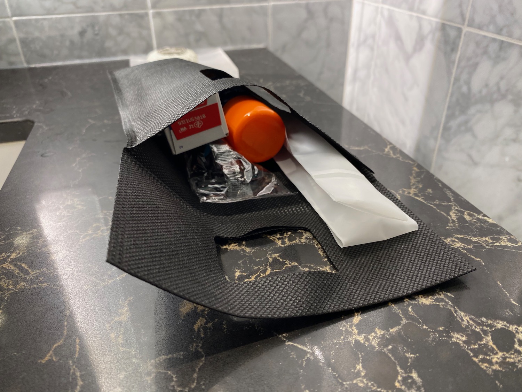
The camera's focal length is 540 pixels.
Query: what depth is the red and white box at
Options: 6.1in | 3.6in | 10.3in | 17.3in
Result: 17.3in
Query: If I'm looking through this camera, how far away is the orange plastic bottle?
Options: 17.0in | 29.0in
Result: 17.0in
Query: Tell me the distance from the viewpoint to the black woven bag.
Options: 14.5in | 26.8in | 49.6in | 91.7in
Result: 14.5in
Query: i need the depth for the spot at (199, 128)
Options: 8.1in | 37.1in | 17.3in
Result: 17.3in
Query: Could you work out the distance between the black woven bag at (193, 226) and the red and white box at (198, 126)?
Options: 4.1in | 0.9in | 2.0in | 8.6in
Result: 4.1in
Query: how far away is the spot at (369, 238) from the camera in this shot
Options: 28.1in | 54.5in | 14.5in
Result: 14.5in
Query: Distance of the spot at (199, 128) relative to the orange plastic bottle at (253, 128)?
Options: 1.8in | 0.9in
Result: 1.8in
